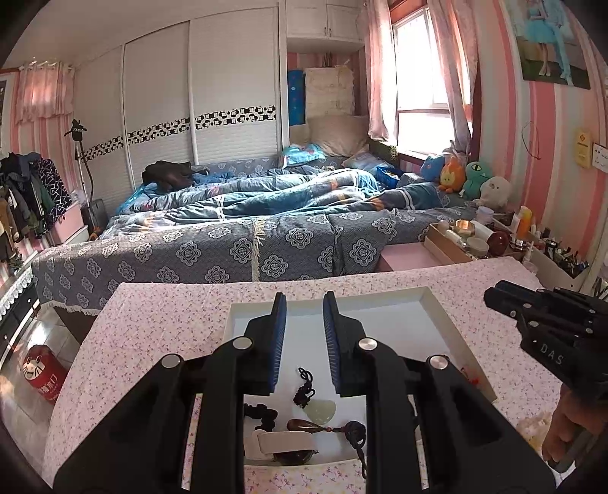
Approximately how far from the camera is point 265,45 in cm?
183.4

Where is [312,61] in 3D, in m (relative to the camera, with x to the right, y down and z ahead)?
(0.112, -2.269, 2.304)

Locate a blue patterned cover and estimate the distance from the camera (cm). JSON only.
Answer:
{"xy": [228, 243], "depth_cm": 67.9}

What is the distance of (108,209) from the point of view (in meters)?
2.388

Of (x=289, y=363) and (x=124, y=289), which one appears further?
(x=124, y=289)

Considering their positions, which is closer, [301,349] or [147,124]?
[301,349]

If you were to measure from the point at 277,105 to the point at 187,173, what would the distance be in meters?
1.184

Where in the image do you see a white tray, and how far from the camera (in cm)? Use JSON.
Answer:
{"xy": [437, 304], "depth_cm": 33.0}

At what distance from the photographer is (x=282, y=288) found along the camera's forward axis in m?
0.420

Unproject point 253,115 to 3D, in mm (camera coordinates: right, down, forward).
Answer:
(-541, -1365, 2224)

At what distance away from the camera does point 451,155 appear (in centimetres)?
118.0

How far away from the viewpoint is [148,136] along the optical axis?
2.124 meters

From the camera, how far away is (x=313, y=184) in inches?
51.50

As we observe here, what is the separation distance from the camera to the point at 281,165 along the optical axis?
7.361ft

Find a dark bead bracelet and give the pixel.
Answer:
(260, 412)

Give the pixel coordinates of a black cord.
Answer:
(305, 394)

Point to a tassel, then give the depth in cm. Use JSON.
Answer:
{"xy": [304, 426], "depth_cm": 19.3}

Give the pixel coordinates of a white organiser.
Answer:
[559,266]

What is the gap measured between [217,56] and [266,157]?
4.441 feet

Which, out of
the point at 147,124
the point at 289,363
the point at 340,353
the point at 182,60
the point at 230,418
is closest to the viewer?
the point at 230,418

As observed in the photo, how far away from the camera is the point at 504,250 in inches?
19.64

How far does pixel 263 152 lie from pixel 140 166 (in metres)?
1.584

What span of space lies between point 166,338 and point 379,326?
1.113 ft
